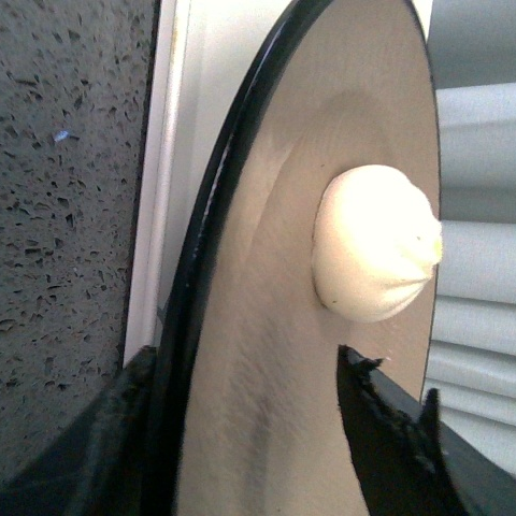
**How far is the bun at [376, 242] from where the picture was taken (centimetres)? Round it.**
Roughly 14 cm from the viewpoint.

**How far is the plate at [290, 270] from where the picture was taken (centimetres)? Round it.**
Roughly 14 cm from the viewpoint.

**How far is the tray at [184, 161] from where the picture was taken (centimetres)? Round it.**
Roughly 12 cm from the viewpoint.

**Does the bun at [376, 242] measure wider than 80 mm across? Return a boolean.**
False

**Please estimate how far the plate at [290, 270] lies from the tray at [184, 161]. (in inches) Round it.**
Roughly 2 in in a straight line.

